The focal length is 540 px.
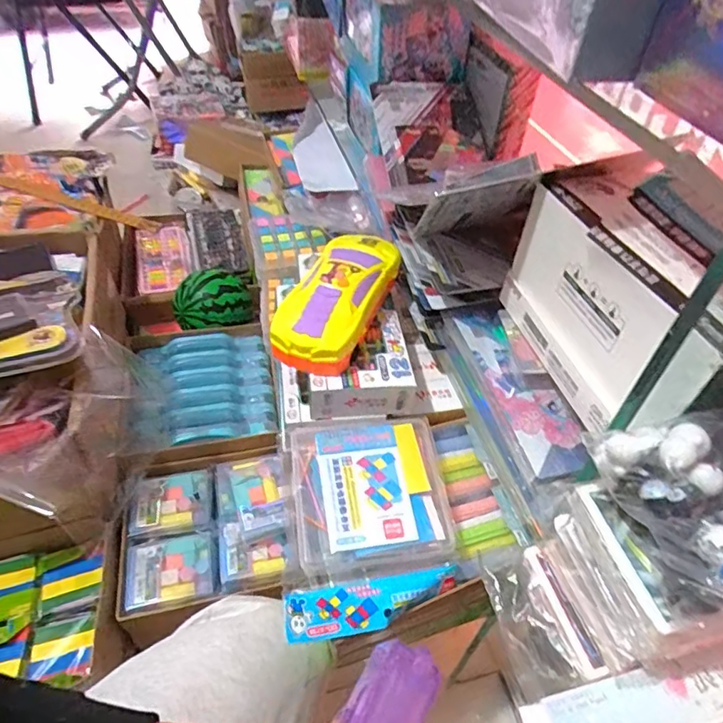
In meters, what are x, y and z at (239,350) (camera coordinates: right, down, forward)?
(-0.223, -0.020, 0.984)

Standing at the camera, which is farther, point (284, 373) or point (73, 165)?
point (73, 165)

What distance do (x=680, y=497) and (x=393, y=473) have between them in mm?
265

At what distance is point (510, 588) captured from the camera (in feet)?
1.395

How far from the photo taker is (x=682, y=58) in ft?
0.986

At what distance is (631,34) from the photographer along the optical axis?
0.318 m

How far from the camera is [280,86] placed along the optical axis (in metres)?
2.471

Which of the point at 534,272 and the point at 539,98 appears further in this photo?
the point at 539,98

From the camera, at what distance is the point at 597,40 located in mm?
324

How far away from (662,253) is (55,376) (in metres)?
0.698

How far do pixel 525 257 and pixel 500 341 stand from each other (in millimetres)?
92

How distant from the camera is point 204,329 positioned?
39.59 inches

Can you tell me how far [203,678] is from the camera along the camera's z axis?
1.664ft

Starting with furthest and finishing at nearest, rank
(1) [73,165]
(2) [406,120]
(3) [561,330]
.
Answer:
1. (1) [73,165]
2. (2) [406,120]
3. (3) [561,330]

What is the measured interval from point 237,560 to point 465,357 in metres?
0.419

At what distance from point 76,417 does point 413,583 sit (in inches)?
17.30

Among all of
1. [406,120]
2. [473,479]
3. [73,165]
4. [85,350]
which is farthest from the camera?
[73,165]

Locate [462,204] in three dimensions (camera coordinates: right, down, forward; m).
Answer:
(0.092, -0.144, 0.491)

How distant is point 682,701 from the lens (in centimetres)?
34.7

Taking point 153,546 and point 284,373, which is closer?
point 284,373

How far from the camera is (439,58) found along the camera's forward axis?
2.773 ft

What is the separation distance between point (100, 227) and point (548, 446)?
1.048 metres

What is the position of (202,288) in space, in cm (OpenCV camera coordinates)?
(-29.8, -13.7, 100.9)
